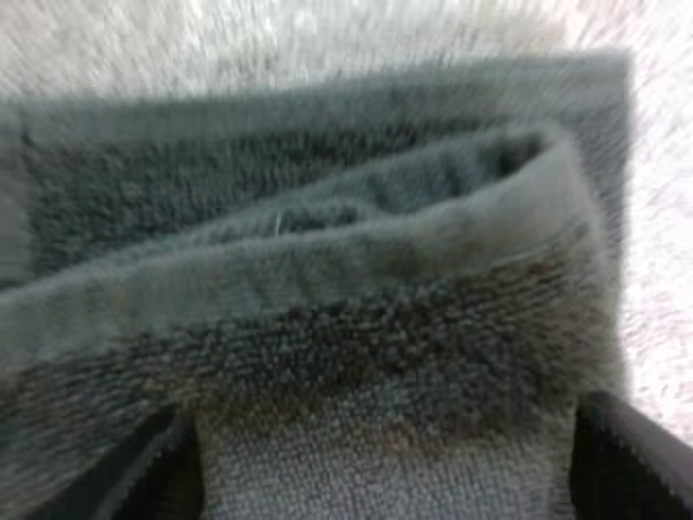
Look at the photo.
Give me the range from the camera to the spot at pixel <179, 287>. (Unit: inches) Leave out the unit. 4.7
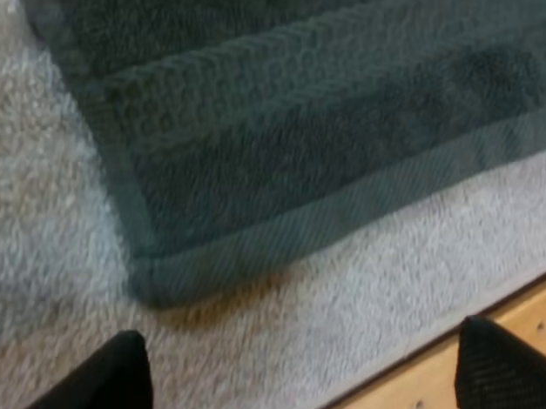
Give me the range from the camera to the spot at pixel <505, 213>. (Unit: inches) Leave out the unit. 8.7
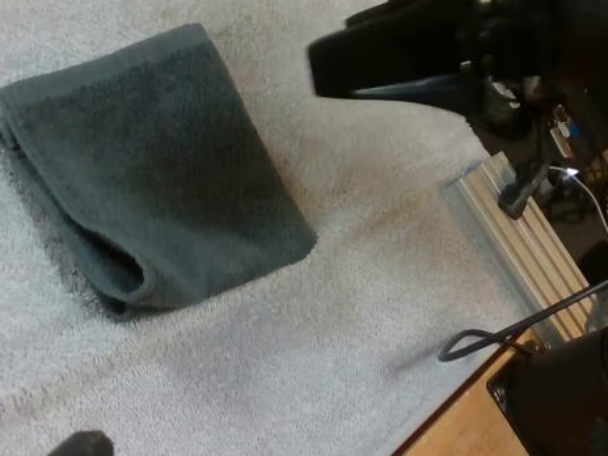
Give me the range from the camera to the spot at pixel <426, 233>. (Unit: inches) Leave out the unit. 23.8
